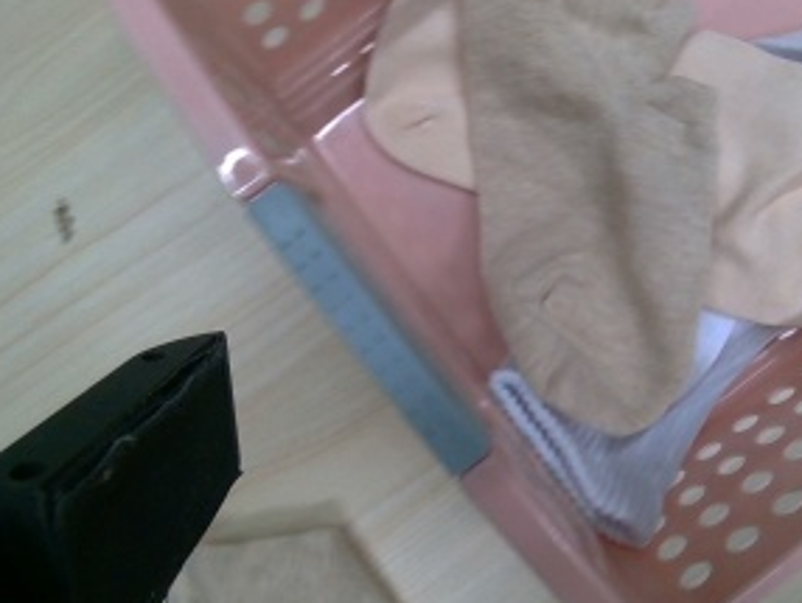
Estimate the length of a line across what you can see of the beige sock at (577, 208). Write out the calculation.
True size ≈ 7.3 cm
Endpoints: (483, 214), (710, 200)
Size in pixels = √((710 − 483)² + (214 − 200)²) = 227 px
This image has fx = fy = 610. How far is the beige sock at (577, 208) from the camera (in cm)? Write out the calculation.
Distance from the camera = focal length × true size ÷ size in pixels = 610 × 7.3 ÷ 227 = 19.6 cm
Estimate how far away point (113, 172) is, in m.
0.223
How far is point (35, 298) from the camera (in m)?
0.223
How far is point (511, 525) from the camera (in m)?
0.140
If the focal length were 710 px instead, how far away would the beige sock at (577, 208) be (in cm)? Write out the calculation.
Distance from the camera = focal length × true size ÷ size in pixels = 710 × 7.3 ÷ 227 = 22.8 cm
